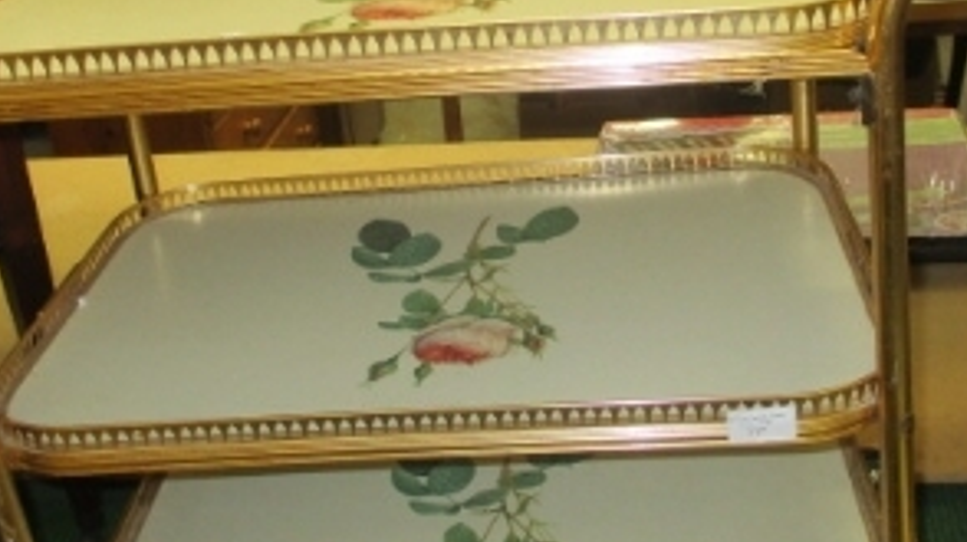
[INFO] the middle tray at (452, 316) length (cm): 57.5
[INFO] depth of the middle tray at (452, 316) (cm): 109.5
